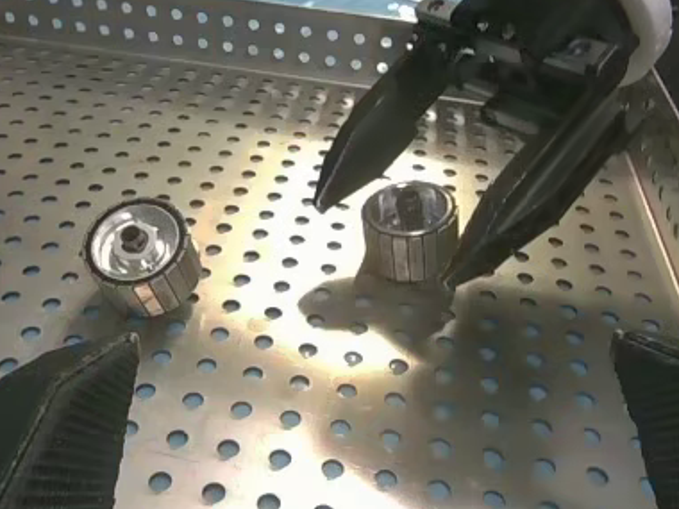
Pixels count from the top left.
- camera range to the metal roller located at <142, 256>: 22.4 cm
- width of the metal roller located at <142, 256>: 3.2 cm
